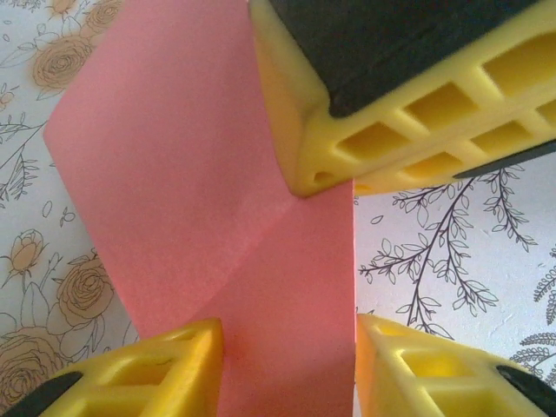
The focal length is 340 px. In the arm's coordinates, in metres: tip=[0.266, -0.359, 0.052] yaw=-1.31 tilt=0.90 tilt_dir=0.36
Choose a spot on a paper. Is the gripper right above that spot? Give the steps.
Paper: at (159, 142)
Going straight down, the gripper lands at: (287, 332)
Gap right in the image ~ -0.045 m
Gap up in the image ~ 0.067 m
Image right, in the arm's axes = (cos(yaw), sin(yaw)) = (cos(-1.31), sin(-1.31)) = (0.258, -0.966)
Image up, in the arm's axes = (-sin(yaw), cos(yaw)) = (0.966, 0.258)
Move = gap right * image right + gap up * image up = -0.045 * (0.258, -0.966) + 0.067 * (0.966, 0.258) = (0.053, 0.061) m
Target = tip + move = (0.266, -0.359) + (0.053, 0.061) = (0.319, -0.298) m
Length of the move = sqrt(0.053**2 + 0.061**2) = 0.081 m
Lined up (within 0.02 m)? 0.081 >= 0.02, so no
